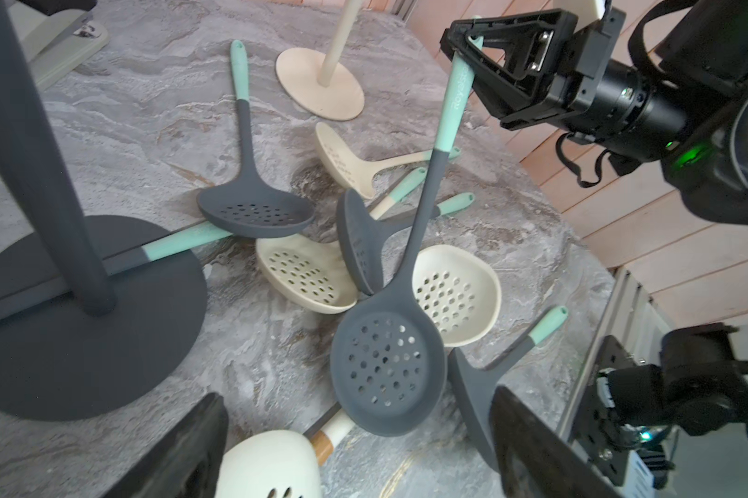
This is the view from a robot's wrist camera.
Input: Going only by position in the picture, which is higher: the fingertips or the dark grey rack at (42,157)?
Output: The dark grey rack at (42,157)
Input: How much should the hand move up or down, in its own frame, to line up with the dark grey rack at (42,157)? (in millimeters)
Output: Up 58 mm
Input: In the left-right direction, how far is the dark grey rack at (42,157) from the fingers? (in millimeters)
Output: Left 113 mm
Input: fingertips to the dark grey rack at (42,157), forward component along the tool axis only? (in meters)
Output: 0.047 m
